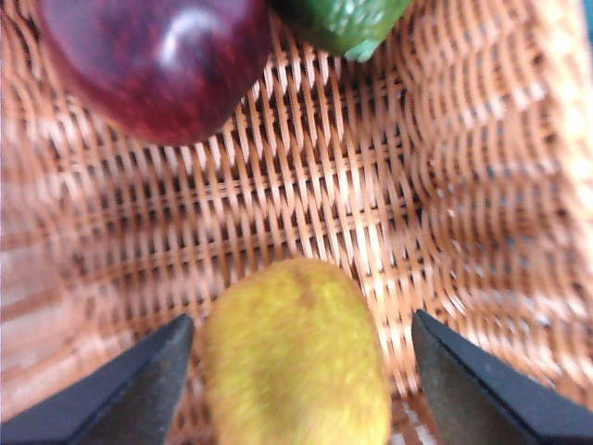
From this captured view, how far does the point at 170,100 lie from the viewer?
112mm

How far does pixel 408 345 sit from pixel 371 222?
1.95 inches

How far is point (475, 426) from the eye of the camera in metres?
0.09

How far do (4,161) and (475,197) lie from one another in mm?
153

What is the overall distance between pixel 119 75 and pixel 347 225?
0.303ft

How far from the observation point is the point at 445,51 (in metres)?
0.14

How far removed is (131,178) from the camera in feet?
0.52

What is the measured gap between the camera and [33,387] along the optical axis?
0.13 m

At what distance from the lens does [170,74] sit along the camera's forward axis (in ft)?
0.35

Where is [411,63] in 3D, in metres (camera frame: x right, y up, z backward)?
(0.039, 0.057, -0.150)

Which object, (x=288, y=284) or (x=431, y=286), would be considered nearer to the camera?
(x=288, y=284)

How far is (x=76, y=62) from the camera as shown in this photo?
102 millimetres

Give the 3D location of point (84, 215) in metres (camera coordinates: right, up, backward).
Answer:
(-0.081, 0.003, -0.156)

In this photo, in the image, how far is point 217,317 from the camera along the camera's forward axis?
0.404 ft

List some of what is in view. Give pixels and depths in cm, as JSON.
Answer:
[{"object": "golden fruit", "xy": [294, 358], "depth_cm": 11.3}, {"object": "dark red-purple fruit", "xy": [157, 60], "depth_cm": 10.4}, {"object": "green fruit", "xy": [343, 21], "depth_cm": 12.0}]

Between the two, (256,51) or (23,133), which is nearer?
(256,51)

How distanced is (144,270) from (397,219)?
0.322ft

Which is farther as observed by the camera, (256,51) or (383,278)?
(383,278)
